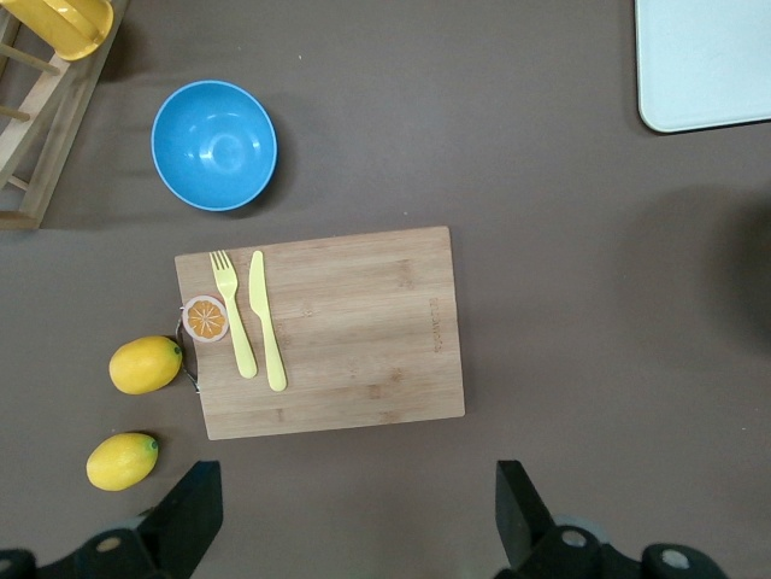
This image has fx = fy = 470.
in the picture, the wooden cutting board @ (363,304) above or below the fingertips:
above
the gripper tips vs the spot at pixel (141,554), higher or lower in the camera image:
higher
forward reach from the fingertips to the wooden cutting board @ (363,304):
40.7 cm
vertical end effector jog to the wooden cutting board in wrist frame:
up: 1.5 cm
